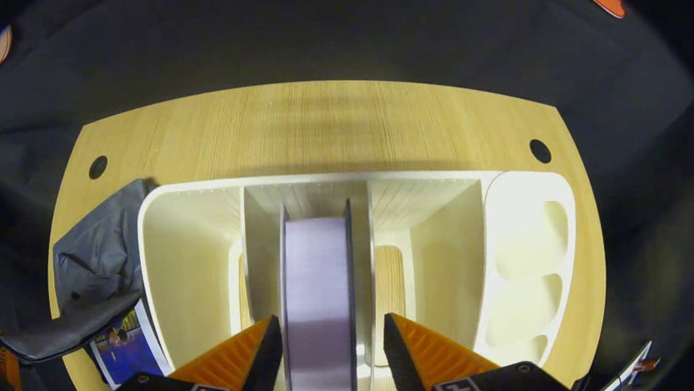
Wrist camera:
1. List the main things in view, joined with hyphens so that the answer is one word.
table-organizer-pouch-booklet-gripper
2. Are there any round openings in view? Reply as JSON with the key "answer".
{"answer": "yes"}
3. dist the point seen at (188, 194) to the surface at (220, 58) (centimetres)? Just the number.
33.4
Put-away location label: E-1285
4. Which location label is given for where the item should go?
Location label E-1285
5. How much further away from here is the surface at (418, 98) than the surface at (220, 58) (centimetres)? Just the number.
10.6
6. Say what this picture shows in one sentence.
A cream container with several compartments sits on a light wooden table, with a dark grey pouch and a blue printed item to its left and orange and black gripper fingers at the bottom.
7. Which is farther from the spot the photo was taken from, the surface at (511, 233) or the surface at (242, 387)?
surface at (511, 233)
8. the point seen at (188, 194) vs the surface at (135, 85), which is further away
surface at (135, 85)
